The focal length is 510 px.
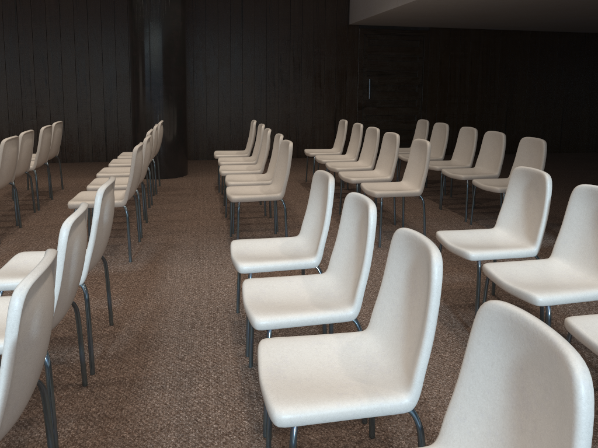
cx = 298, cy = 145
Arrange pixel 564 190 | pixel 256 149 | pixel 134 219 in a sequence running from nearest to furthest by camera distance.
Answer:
pixel 134 219, pixel 256 149, pixel 564 190

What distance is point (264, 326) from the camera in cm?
200

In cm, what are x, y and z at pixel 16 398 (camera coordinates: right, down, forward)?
(-73, 65, 132)

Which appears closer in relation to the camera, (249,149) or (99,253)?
(99,253)

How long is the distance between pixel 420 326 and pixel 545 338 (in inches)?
23.8

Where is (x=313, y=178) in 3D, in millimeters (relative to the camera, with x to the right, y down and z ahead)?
(88, 199, 3008)

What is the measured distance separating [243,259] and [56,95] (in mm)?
7089

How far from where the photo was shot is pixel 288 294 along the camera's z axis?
2288 millimetres

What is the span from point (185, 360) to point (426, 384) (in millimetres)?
1180

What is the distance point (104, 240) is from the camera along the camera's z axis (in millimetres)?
2550

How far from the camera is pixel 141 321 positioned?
2.99 m

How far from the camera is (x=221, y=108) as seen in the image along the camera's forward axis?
910cm

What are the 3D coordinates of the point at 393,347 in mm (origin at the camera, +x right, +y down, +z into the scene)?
(324, 694, 1749)

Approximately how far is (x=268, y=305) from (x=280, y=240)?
0.87 metres

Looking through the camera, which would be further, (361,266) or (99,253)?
(99,253)

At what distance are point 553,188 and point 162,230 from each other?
17.2ft

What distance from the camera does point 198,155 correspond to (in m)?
9.12

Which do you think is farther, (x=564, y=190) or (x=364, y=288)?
(x=564, y=190)

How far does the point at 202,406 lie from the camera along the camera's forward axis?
2.21 meters

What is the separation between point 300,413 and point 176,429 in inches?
34.8

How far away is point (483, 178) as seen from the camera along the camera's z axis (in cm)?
525

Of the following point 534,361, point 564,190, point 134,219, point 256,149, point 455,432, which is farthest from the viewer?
point 564,190

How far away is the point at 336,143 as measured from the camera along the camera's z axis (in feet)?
23.4
